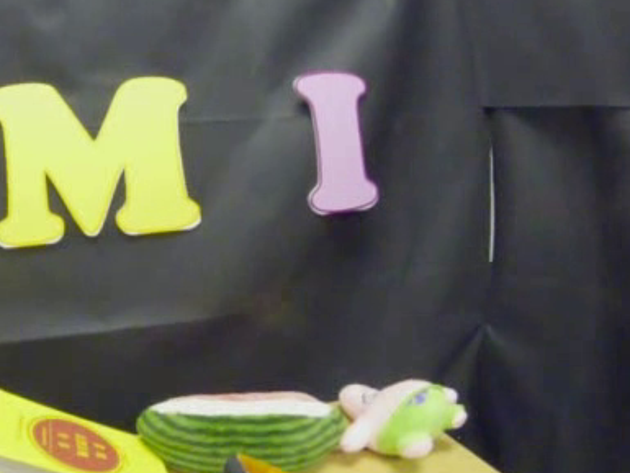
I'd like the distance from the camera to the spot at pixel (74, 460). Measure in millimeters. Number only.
549
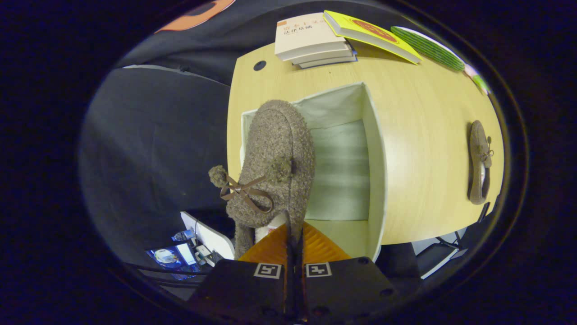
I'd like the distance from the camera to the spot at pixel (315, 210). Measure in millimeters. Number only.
340
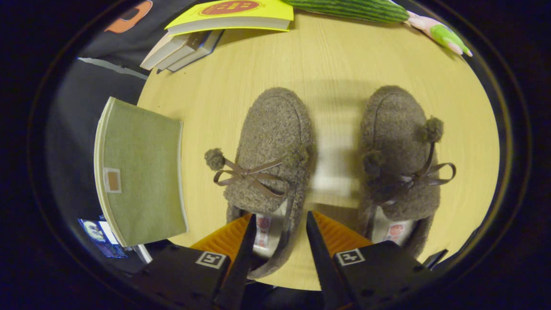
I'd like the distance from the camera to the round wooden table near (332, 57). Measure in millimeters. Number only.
196
